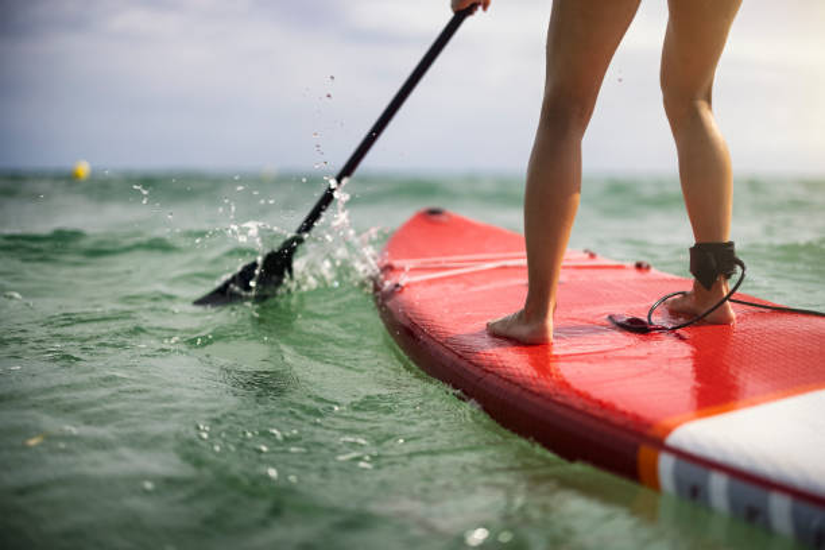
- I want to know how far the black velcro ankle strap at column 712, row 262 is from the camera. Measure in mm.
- approx. 1345 millimetres
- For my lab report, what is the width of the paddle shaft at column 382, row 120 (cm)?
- approx. 2.3 centimetres
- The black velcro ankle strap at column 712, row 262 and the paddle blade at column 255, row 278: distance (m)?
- approx. 1.229 metres
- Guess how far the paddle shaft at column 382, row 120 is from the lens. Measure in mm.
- approx. 1859 millimetres
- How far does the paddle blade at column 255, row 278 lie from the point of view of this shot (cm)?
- approx. 212.4 centimetres
